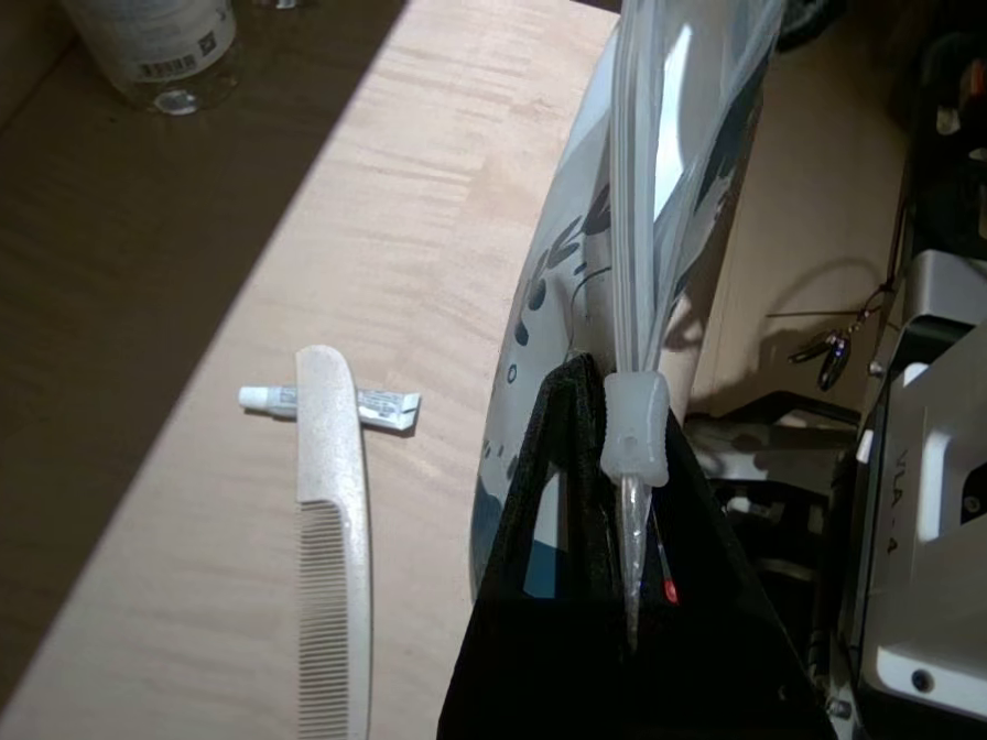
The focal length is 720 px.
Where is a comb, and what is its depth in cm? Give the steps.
Position in the image: (331, 551)
Endpoints: (298, 562), (370, 562)
Span in pixels = 370 - 298 = 72 px
Real span ≈ 2.9 cm
Distance from the camera = focal length · real span / span in pixels = 720 · 2.9 / 72 = 29.0 cm
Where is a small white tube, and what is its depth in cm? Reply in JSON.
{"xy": [380, 409], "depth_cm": 29.7}
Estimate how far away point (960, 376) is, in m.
0.371
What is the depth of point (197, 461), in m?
0.293
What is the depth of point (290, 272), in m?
0.330
